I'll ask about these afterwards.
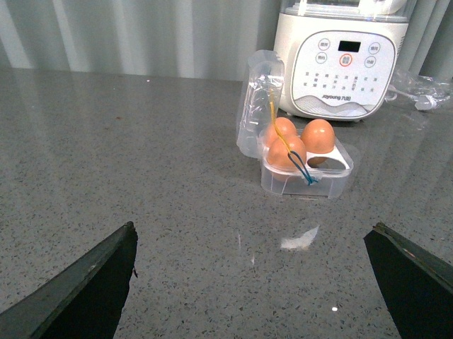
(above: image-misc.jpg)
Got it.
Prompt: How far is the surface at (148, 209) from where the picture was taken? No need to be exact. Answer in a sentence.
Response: I'd say 29 cm.

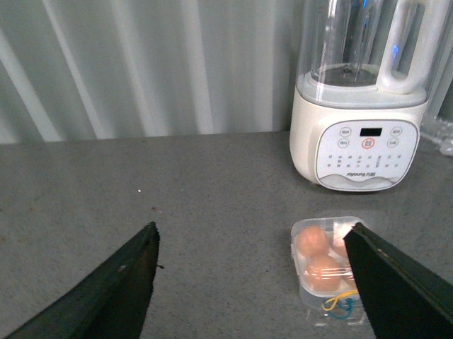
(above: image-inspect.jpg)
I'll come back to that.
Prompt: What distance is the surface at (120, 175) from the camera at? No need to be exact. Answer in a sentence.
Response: It's about 62 cm away.

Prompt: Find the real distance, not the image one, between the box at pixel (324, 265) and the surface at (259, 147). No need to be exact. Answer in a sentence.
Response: They're about 41 cm apart.

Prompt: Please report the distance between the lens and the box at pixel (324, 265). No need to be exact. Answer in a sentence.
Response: The depth is 32 cm.

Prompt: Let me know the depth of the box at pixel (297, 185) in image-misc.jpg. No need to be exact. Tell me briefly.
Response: 31 cm or so.

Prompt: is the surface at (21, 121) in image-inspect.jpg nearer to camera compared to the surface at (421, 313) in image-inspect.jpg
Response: no

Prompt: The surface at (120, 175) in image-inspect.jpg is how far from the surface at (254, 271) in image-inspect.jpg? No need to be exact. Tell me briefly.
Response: Best guess: 38 cm.

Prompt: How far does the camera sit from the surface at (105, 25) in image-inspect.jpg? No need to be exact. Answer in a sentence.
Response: The surface at (105, 25) in image-inspect.jpg sits about 61 cm away.

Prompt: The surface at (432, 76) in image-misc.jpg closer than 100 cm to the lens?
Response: yes

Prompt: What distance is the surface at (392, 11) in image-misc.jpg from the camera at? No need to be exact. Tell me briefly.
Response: Roughly 43 cm.

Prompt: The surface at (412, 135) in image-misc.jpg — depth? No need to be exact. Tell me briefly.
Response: Around 49 cm.

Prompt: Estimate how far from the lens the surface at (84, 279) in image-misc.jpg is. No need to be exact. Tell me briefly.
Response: Around 7 cm.

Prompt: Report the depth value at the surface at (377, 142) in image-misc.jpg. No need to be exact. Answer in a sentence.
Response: The camera is 46 cm from the surface at (377, 142) in image-misc.jpg.

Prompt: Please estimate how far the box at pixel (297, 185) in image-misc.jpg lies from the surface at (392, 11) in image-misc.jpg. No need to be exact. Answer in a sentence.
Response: That's roughly 34 cm.

